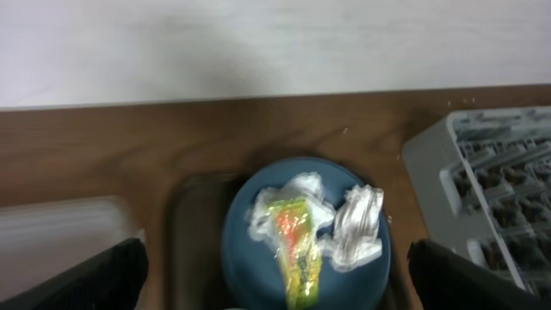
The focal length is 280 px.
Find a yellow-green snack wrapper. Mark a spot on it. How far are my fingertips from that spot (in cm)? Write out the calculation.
Where the fingertips would meet: at (274, 254), depth ≈ 9.5 cm
Yellow-green snack wrapper: at (299, 253), depth ≈ 33.8 cm
Ahead = object depth - fingertip depth = 33.8 - 9.5 = 24.3 cm
Right of the fingertips ≈ 2.7 cm
Down from the fingertips ≈ 8.5 cm
Straight-line distance = sqrt(ahead^2 + right^2 + down^2) = sqrt(24.3^2 + 2.7^2 + 8.5^2) = 25.9 cm
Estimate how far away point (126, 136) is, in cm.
39.4
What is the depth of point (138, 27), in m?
0.298
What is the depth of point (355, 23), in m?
0.349
